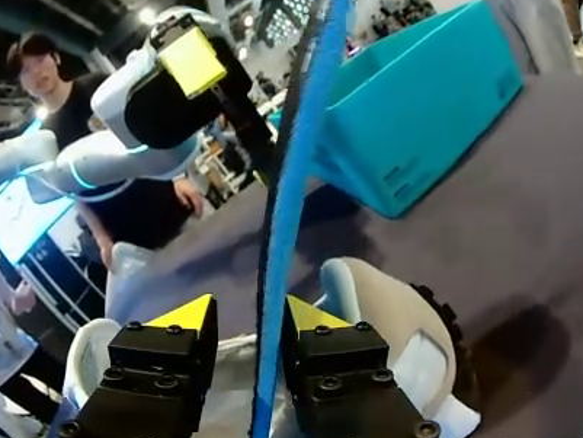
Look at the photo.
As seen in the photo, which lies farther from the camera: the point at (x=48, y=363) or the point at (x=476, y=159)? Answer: The point at (x=48, y=363)
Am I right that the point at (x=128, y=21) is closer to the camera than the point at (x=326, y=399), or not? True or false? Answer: False
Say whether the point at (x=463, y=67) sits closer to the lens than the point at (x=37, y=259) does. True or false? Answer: True
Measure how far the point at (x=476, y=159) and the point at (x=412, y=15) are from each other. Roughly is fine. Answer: 759 centimetres
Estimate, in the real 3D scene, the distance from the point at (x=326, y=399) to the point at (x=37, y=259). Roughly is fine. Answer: 307 centimetres
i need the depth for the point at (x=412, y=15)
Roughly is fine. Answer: 565 centimetres
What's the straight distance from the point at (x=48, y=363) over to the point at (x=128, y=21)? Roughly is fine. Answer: 692 centimetres
